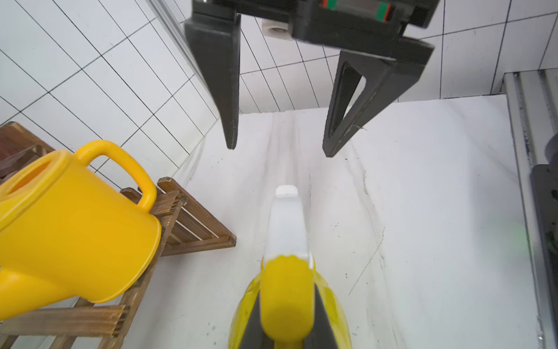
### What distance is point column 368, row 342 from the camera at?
Approximately 25.3 centimeters.

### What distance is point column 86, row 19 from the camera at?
Approximately 49.4 centimeters.

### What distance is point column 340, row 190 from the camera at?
Approximately 37.6 centimeters.

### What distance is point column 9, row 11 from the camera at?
Approximately 40.1 centimeters.

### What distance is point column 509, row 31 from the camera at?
Approximately 35.8 centimeters.

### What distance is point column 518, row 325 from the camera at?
Approximately 21.8 centimeters.

